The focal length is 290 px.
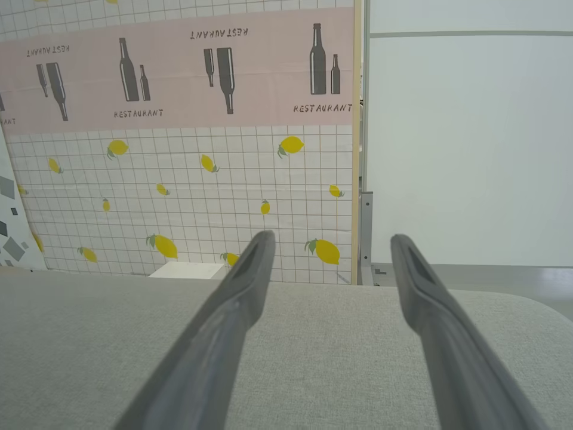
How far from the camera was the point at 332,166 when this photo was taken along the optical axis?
0.901 m

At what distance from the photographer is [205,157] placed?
987mm

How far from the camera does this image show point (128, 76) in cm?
96.0

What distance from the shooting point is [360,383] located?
0.957 feet

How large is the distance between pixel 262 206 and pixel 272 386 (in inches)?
28.51

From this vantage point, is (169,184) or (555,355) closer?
(555,355)

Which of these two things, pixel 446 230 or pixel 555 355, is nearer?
pixel 555 355

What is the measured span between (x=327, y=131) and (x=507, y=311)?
0.654 meters

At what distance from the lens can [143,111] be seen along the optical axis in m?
0.985

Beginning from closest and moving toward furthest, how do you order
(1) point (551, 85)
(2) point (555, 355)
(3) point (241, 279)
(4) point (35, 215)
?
(3) point (241, 279) < (2) point (555, 355) < (1) point (551, 85) < (4) point (35, 215)

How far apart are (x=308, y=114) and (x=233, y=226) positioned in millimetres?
447

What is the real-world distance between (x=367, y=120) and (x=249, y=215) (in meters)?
0.513

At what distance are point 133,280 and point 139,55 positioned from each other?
0.727 metres

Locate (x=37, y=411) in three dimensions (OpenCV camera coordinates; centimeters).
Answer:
(-23.4, 18.5, 29.4)

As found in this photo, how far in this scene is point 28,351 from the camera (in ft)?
1.235

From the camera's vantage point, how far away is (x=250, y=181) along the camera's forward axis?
0.977 m

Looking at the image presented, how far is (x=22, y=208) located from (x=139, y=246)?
0.499 m

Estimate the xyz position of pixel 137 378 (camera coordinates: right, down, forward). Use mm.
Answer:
(-153, 169, 323)

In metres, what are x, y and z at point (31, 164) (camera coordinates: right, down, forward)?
(-0.915, -0.183, 1.147)

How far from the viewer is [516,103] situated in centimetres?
86.4

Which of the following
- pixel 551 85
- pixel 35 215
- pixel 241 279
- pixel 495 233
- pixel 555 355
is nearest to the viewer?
pixel 241 279

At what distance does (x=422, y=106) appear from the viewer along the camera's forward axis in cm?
93.6

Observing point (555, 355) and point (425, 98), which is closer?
point (555, 355)
